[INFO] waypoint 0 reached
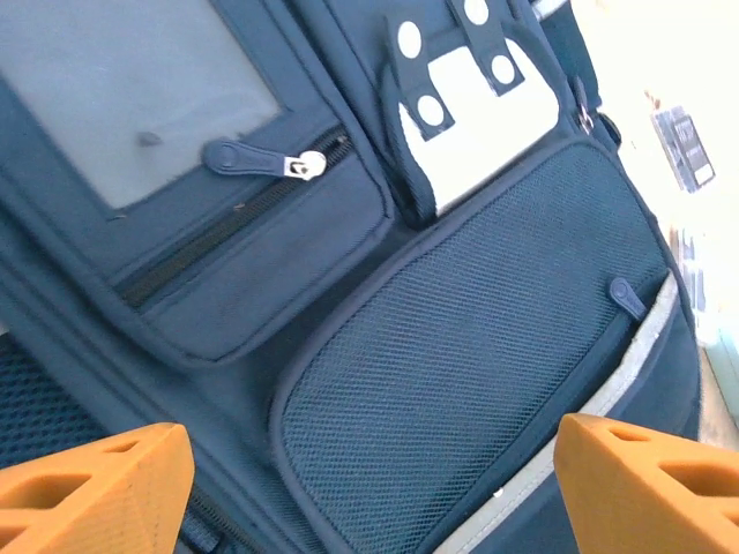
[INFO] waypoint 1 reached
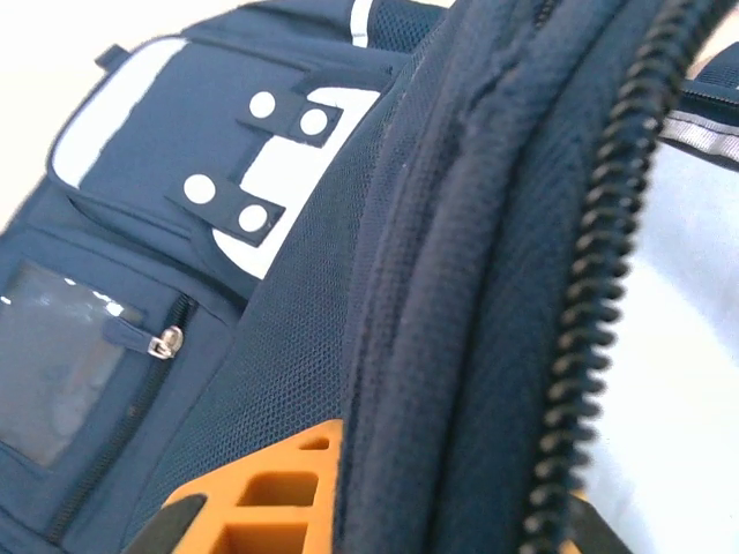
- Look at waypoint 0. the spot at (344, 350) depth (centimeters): 18.8
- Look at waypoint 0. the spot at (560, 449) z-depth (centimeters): 9.2
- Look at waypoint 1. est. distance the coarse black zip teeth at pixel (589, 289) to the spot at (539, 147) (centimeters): 1.7
